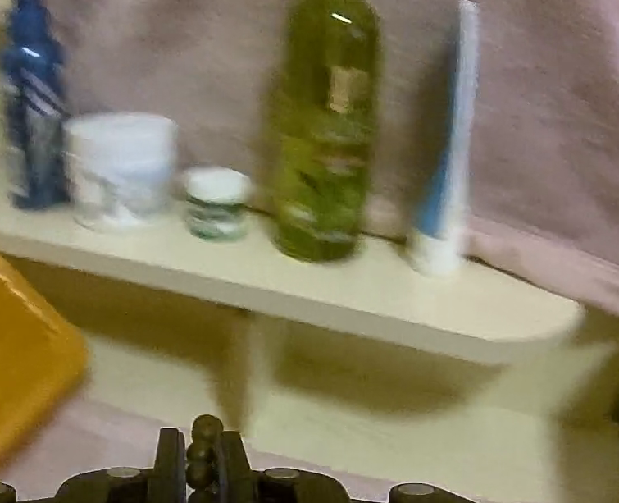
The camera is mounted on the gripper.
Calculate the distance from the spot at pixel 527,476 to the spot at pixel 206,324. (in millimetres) 233 millimetres
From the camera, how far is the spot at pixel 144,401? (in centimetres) 34.9 centimetres
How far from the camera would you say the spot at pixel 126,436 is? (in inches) 12.3 inches
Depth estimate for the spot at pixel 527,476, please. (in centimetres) 32.4 centimetres
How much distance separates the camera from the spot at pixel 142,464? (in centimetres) 29.4 centimetres
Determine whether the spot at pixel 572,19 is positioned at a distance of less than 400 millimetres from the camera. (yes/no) yes
